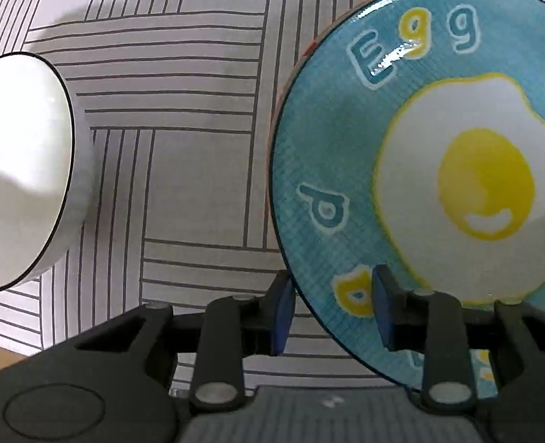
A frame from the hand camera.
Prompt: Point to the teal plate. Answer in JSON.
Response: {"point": [465, 176]}

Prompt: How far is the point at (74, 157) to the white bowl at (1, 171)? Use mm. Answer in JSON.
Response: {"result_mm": 104}

